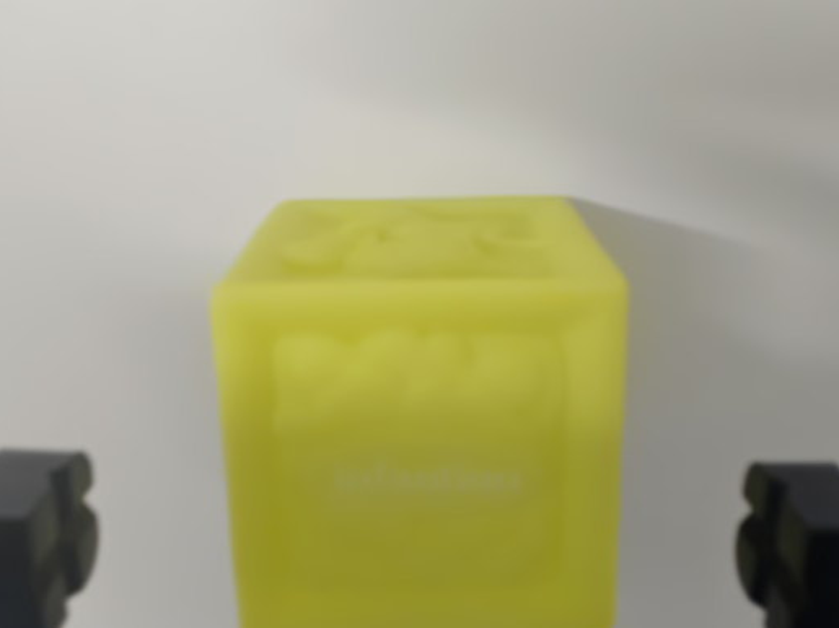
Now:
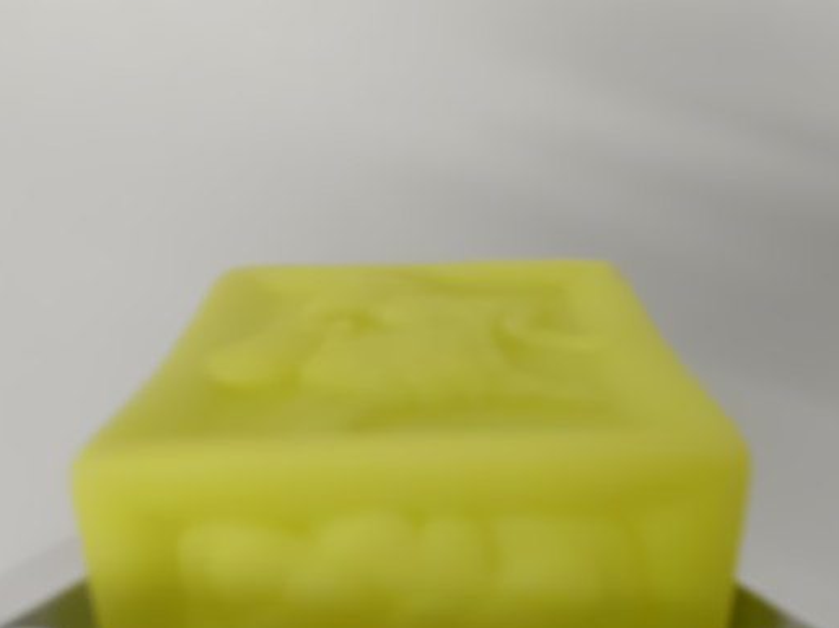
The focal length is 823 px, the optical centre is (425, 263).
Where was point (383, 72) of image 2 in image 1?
[334, 132]
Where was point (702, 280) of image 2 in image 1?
out of view
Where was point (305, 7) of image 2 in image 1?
out of view
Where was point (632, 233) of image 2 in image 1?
out of view
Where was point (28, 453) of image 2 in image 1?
out of view
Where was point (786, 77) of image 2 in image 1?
out of view
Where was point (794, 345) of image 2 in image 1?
out of view
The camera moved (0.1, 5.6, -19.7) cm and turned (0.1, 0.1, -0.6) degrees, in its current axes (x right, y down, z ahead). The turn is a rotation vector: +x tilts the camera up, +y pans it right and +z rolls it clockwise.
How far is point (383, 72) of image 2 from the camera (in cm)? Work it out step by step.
In image 1: (334, 132)
Lens distortion: small
Corrected for the turn = (334, 132) rotated by (-0.1, -0.1, 0.6) degrees = (334, 132)
Shift in y = 132 − 72 = 60 px
Pixels from centre = 132 − 263 = -131 px
Depth = (focal length × move down − pixels from centre × move ahead) / shift = (823 × 5.6 − (-131) × (-19.7)) / 60 = (4608.8 − 2580.7) / 60 = 2028.1 / 60 = 33.8 cm
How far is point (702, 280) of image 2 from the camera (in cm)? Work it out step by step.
In image 1: out of view, so can't triangulate
Estimated depth ≈ 37.2 cm
